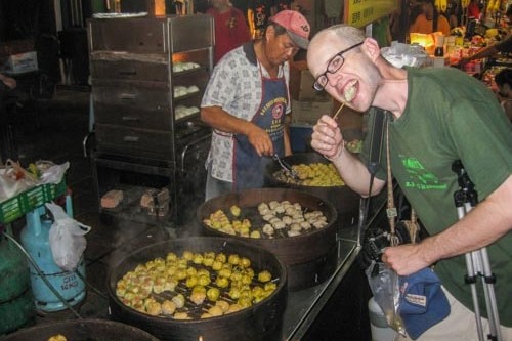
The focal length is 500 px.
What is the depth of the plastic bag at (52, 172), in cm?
461.3
